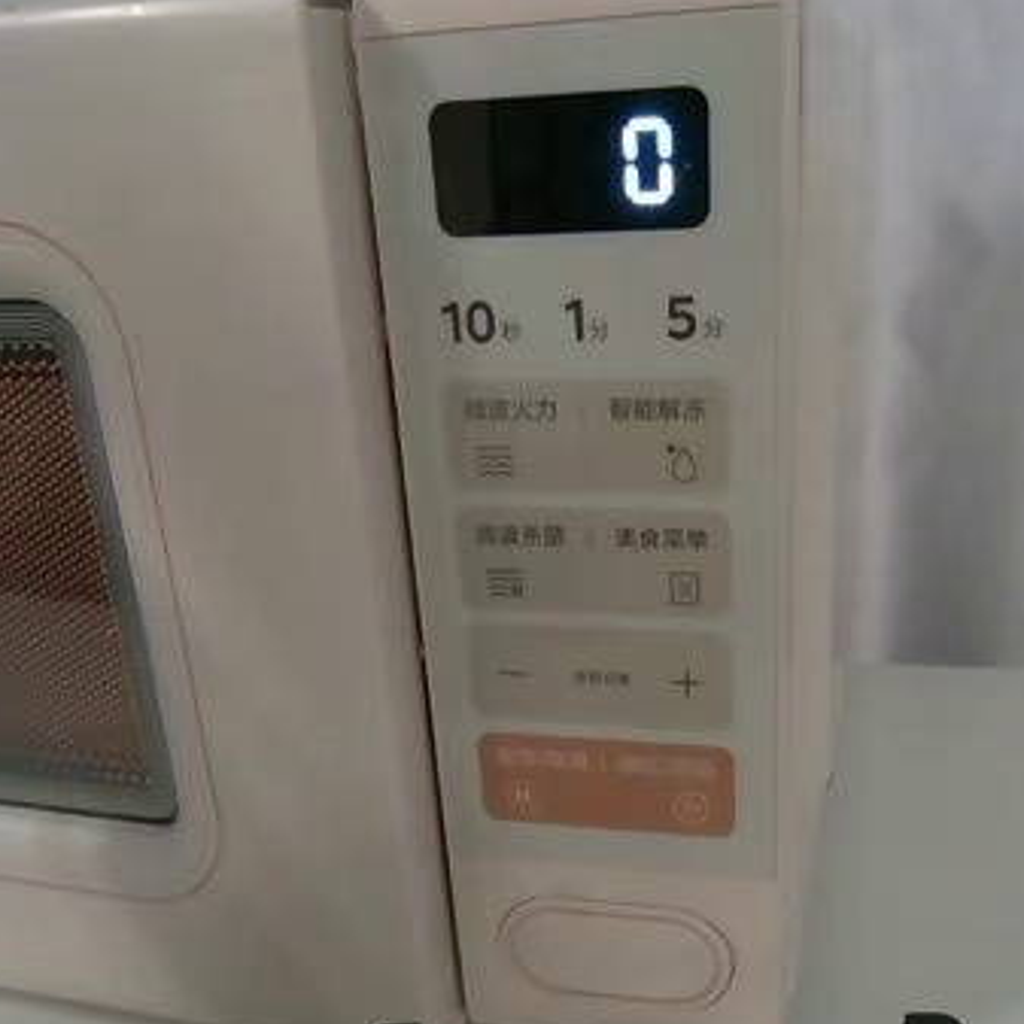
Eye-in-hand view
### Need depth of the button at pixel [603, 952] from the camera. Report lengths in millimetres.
approx. 290 millimetres

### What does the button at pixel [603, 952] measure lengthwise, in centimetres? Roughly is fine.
approx. 6 centimetres

